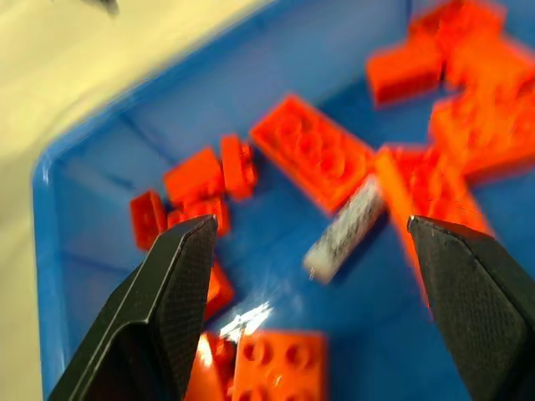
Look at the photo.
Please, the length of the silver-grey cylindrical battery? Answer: 4.8 cm
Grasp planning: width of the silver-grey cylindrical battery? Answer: 1.4 cm
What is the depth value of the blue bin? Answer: 13.1 cm
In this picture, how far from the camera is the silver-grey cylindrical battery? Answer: 14.2 cm
